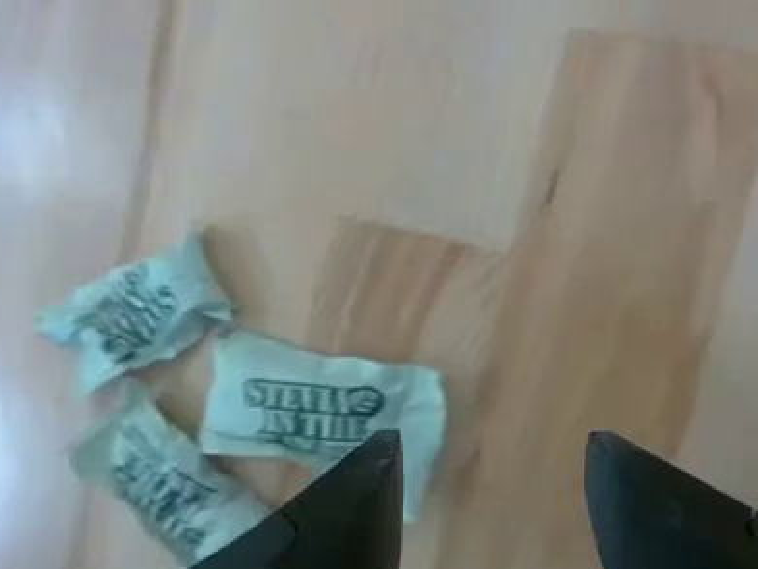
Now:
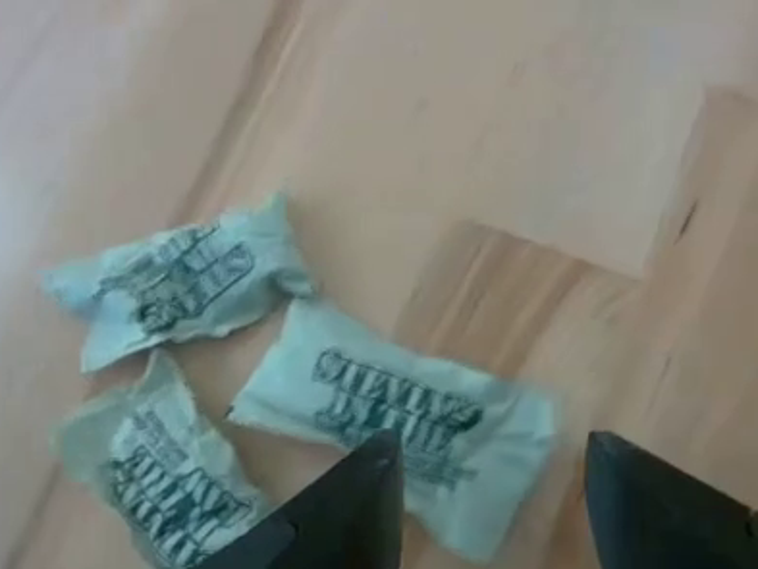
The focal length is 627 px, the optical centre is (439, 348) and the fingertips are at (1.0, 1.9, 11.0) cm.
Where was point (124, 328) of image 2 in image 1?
[99, 359]
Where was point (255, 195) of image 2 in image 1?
[176, 228]
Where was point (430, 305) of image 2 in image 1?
[330, 307]
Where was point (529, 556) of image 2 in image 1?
[440, 504]
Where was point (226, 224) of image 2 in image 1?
[152, 268]
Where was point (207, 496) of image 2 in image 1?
[184, 488]
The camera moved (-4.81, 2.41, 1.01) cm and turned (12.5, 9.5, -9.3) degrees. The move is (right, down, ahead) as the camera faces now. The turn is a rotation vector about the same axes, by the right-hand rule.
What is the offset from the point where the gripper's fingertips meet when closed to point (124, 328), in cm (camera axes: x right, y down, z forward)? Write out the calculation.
In image 1: (99, 359)
Lens distortion: small
Without the rotation = (99, 359) rotated by (-12.5, -9.5, 9.3) degrees = (-68, 435)
Parallax in x = -68 - 124 = -192 px
Pixels from centre = -68 - 439 = -507 px
Depth = (focal length * move right - pixels from centre * move ahead) / parallax = (627 * (-4.81) - (-507) * 1.01) / (-192) = (-3015.87 - (-512.07)) / (-192) = -2503.8 / (-192) = 13.0 cm
Right of the camera = (x - centre x) * depth / focal length = (124 - 439) * 13.0 / 627 = -6.5 cm
Down from the camera = (y - centre y) * depth / focal length = (328 - 348) * 13.0 / 627 = -0.4 cm
Offset = (right, down, depth) - fingertips = (-6.5, -0.4, 13.0) - (1.0, 1.9, 11.0) = (-7.5, -2.3, 2.0) cm
Between the fingers? no
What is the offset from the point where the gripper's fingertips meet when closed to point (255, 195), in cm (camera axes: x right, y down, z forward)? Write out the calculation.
In image 1: (176, 228)
Lens distortion: small
Without the rotation = (176, 228) rotated by (-12.5, -9.5, 9.3) degrees = (66, 310)
Parallax in x = 66 - 255 = -189 px
Pixels from centre = 66 - 439 = -373 px
Depth = (focal length * move right - pixels from centre * move ahead) / parallax = (627 * (-4.81) - (-373) * 1.01) / (-189) = (-3015.87 - (-376.73)) / (-189) = -2639.14 / (-189) = 14.0 cm
Right of the camera = (x - centre x) * depth / focal length = (255 - 439) * 14.0 / 627 = -4.1 cm
Down from the camera = (y - centre y) * depth / focal length = (195 - 348) * 14.0 / 627 = -3.4 cm
Offset = (right, down, depth) - fingertips = (-4.1, -3.4, 14.0) - (1.0, 1.9, 11.0) = (-5.1, -5.3, 3.0) cm
Between the fingers? no
